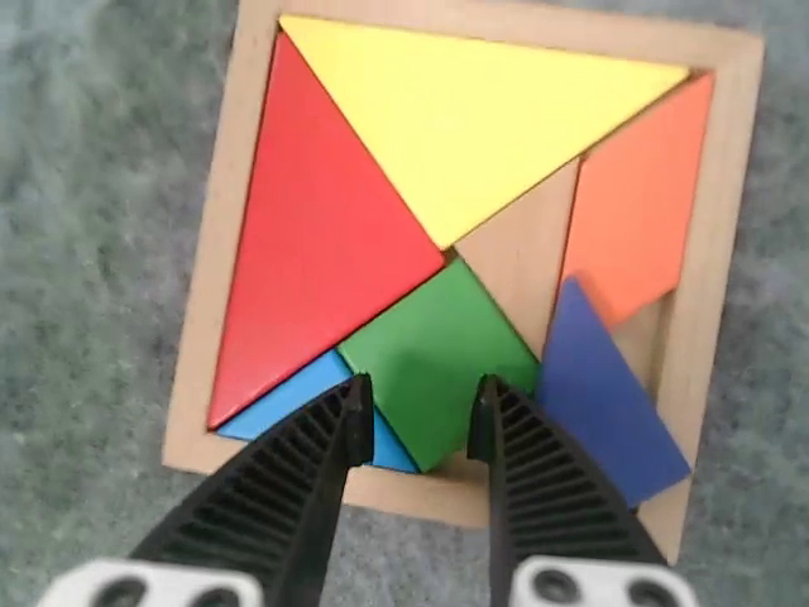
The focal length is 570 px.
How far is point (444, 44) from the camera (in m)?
0.135
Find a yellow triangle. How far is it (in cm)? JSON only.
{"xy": [468, 108], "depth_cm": 13.4}
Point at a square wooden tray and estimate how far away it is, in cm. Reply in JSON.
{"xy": [727, 190], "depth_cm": 12.9}
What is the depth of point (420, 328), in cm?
13.3
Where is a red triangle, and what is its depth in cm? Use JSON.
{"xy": [322, 240], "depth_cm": 13.7}
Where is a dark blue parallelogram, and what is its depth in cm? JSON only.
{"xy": [607, 405], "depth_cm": 12.7}
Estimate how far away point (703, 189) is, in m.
0.129
